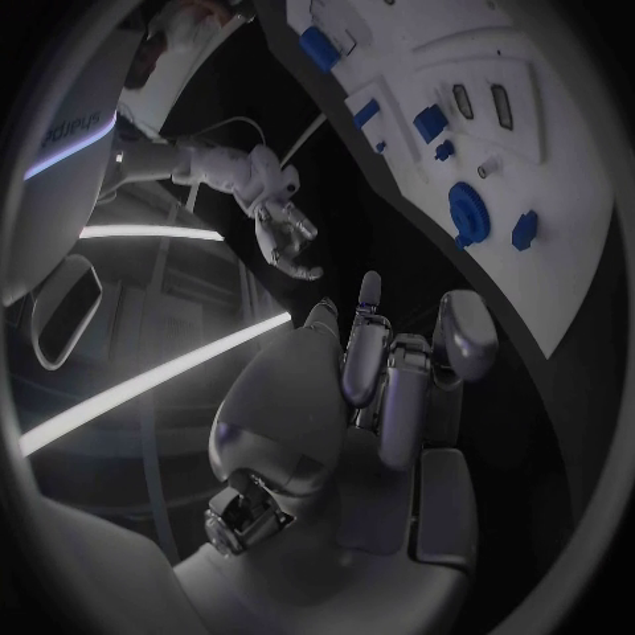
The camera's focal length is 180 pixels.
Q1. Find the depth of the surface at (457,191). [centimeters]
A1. 14.4 centimeters

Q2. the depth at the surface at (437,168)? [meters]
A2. 0.170 meters

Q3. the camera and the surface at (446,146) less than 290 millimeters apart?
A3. Yep

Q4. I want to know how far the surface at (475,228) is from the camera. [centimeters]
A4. 14.5 centimeters

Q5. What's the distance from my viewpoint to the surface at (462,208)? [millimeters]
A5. 145 millimeters

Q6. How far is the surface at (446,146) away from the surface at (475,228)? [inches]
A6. 3.1 inches

